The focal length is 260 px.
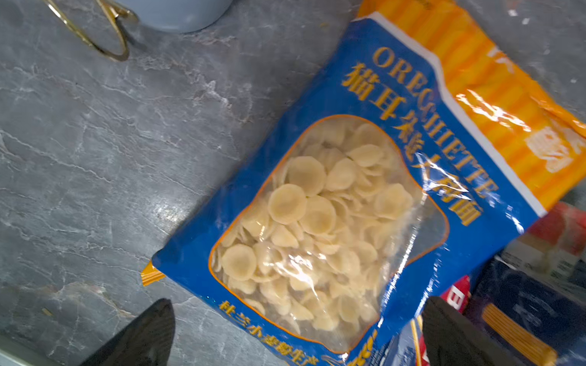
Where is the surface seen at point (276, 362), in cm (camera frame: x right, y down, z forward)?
(-1.4, 14.7, 23.4)

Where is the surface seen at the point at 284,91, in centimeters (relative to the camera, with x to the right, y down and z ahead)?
(-0.6, -6.4, 18.8)

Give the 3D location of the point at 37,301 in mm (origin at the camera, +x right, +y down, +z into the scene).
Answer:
(-185, 80, 195)

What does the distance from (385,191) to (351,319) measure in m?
0.082

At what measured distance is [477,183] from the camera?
0.520 ft

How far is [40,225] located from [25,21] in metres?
0.124

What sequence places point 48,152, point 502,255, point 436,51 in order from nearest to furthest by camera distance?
point 436,51, point 48,152, point 502,255

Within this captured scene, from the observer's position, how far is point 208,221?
0.158 metres

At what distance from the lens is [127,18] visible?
0.164 metres

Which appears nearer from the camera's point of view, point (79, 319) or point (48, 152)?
point (48, 152)

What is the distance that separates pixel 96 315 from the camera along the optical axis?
203mm

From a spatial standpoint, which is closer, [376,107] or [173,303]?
[376,107]

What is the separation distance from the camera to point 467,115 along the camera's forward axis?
150 millimetres

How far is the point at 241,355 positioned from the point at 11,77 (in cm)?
25.0

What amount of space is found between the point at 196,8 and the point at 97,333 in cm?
23.0

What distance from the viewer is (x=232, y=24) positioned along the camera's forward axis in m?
0.174

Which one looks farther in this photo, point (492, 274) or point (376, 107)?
point (492, 274)

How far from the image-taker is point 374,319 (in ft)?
0.579

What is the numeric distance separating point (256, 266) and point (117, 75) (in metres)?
0.149

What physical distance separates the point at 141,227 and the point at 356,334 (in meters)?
0.168

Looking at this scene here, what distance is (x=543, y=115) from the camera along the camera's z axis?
147 millimetres

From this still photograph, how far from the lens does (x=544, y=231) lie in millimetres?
212

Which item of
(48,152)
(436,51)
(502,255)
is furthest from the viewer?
(502,255)
